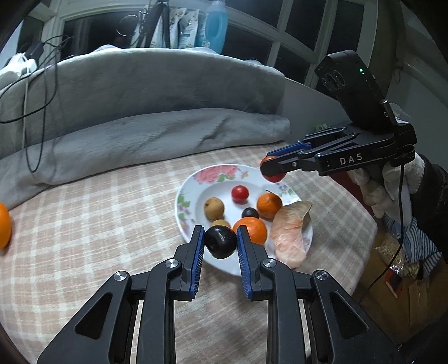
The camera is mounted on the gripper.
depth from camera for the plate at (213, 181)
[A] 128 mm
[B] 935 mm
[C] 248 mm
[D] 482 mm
[C]
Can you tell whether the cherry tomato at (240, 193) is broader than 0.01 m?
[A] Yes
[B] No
[A]
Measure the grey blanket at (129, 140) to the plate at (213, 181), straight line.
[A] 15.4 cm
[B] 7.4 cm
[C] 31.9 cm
[A]
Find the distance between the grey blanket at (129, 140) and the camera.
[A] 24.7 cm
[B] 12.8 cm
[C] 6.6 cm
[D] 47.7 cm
[A]
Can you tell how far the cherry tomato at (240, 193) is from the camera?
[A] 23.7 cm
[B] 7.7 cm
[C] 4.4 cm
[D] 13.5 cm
[A]
